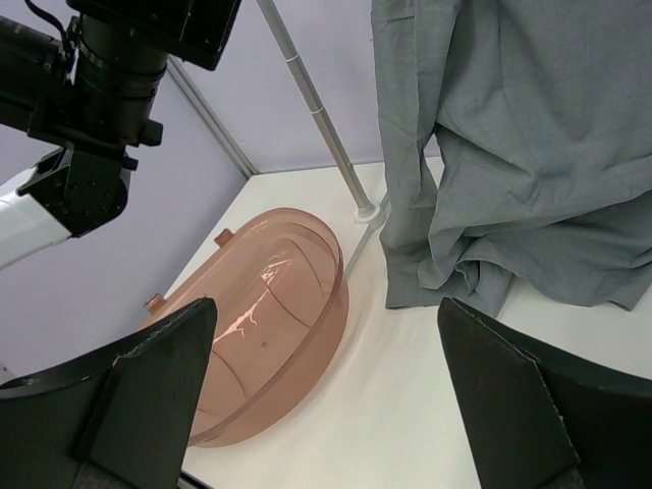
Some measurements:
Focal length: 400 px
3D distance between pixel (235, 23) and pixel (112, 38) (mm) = 630
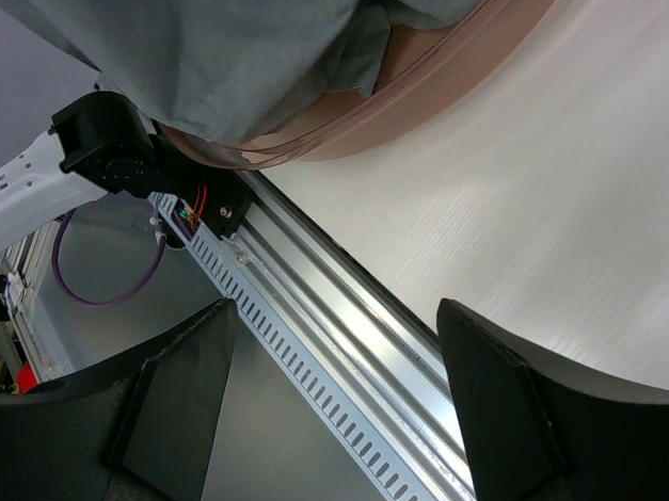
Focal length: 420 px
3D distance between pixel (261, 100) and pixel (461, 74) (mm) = 134
